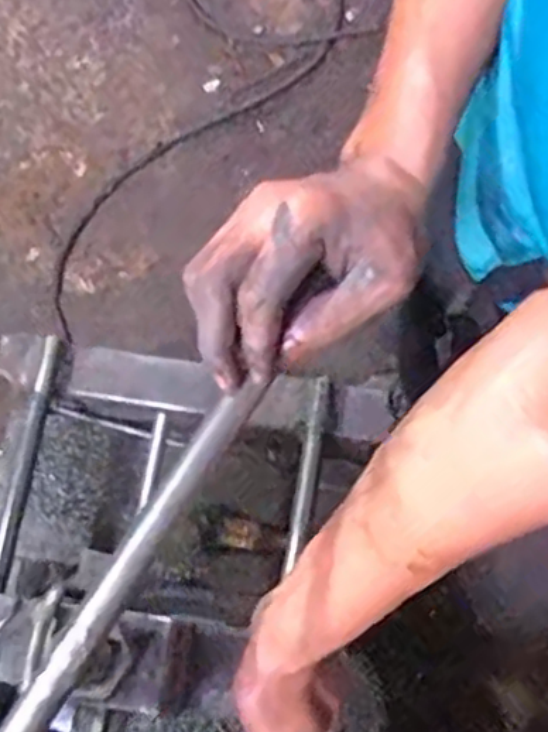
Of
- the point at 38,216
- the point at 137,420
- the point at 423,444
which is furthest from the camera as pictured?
the point at 38,216

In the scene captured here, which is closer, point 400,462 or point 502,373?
point 502,373

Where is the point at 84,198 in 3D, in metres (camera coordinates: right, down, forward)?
(-0.332, -0.288, 1.492)

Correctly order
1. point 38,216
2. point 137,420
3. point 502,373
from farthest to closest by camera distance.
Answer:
point 38,216 > point 137,420 > point 502,373

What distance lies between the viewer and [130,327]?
4.480 ft

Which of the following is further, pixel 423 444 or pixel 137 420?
pixel 137 420

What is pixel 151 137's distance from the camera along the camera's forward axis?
5.048 ft

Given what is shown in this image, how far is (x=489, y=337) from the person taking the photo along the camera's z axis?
0.39 meters

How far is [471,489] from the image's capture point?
398 mm

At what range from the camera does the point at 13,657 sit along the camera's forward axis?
21.37 inches

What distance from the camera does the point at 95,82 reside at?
1.58 metres

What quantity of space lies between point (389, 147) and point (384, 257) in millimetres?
64

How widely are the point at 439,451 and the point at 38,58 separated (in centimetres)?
142.4

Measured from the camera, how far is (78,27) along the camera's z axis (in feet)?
5.31

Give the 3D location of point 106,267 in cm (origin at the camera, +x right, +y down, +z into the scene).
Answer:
(-28.1, -16.2, 142.6)

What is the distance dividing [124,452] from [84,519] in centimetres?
6.2

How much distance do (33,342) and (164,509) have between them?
283 millimetres

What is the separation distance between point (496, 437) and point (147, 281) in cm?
108.8

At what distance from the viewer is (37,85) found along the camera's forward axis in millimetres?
1566

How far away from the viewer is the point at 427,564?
42.5 cm

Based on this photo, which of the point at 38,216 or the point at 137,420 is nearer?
the point at 137,420

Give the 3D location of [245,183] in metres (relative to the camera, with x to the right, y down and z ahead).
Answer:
(-0.053, -0.314, 1.511)

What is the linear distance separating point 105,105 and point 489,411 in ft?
4.44
